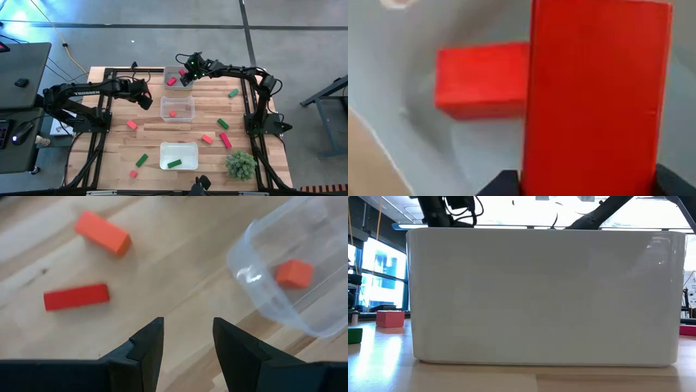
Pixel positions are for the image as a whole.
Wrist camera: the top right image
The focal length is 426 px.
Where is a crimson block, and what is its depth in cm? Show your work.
Pixel: (596, 101)
Edges: (524, 124), (658, 134)
Size in the image = sqrt((658 - 524)^2 + (134 - 124)^2) = 134 px
Real size: about 2.9 cm
Depth = focal length * real size / size in the image = 426 * 2.9 / 134 = 9.2 cm
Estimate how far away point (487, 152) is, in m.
0.223
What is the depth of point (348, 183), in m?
0.235
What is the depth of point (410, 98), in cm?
23.9
